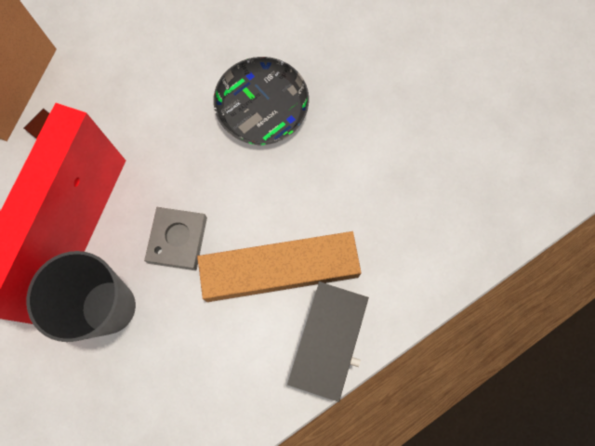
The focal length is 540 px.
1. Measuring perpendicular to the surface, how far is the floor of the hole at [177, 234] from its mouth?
1 centimetre
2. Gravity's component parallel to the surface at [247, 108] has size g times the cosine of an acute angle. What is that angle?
90 deg
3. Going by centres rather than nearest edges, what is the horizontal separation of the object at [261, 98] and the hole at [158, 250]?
21 centimetres
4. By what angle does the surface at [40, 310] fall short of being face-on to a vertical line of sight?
82 deg
